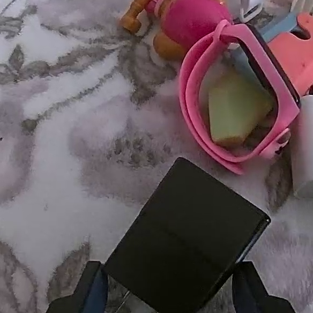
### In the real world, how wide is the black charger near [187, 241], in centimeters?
Maybe 3.8 centimeters.

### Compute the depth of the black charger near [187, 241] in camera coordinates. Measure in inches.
Maybe 4.3 inches.

